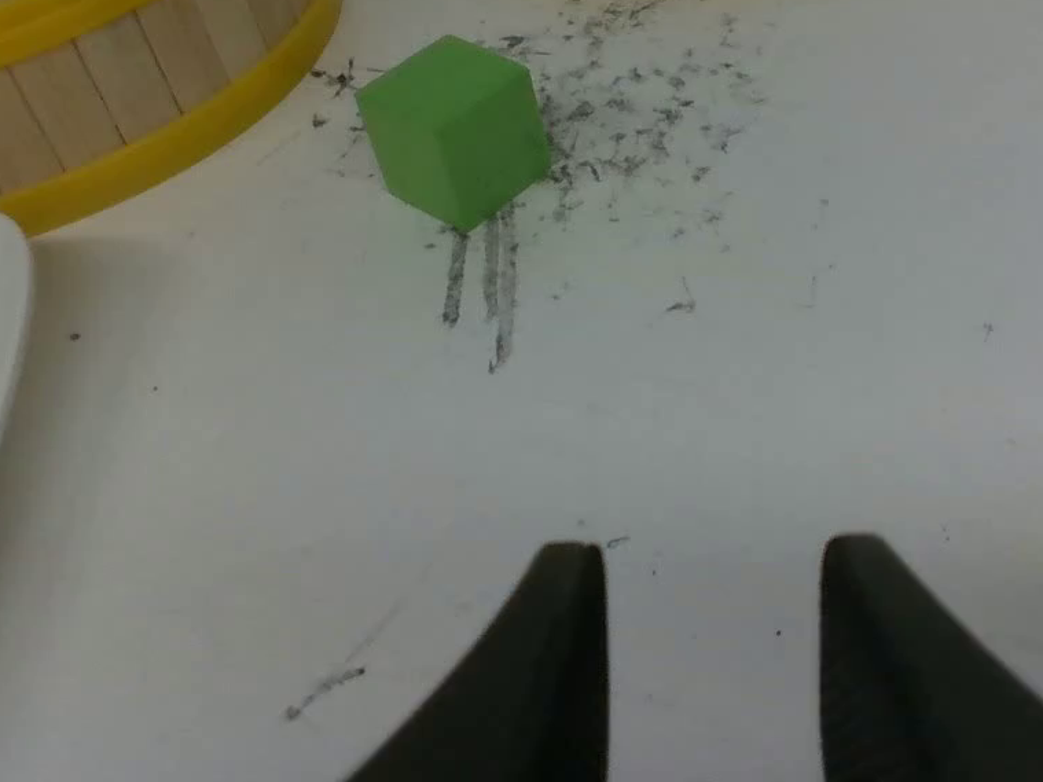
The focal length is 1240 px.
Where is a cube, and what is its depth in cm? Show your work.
Position in the image: (450, 106)
Edge pixels: (383, 179), (532, 85)
Size in pixels = √((532 − 383)² + (179 − 85)²) = 176 px
True size ≈ 4.9 cm
Distance from the camera = focal length × true size ÷ size in pixels = 1240 × 4.9 ÷ 176 = 34.5 cm
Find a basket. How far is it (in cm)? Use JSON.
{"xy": [22, 92], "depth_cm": 33.2}
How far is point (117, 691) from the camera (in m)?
0.244
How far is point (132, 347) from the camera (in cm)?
31.6
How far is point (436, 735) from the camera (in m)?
0.082
